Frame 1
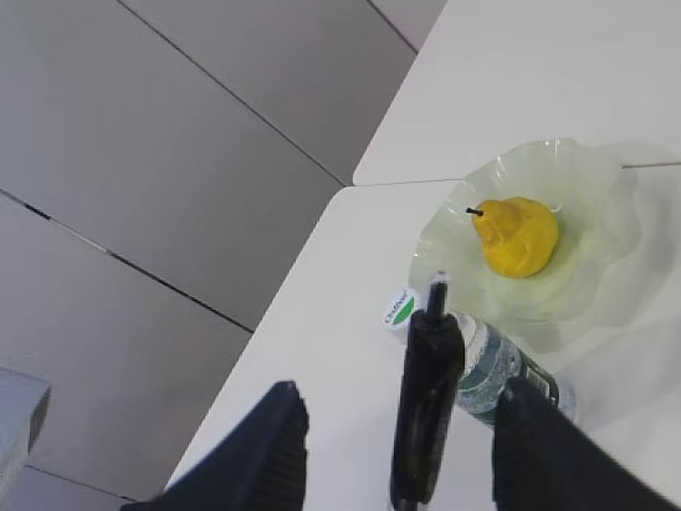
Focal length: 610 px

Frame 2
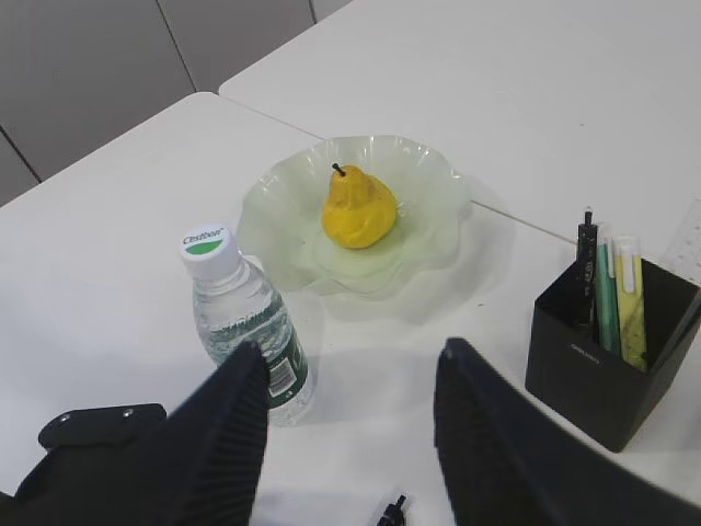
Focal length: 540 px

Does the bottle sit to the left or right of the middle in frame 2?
Left

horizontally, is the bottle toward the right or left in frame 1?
Right

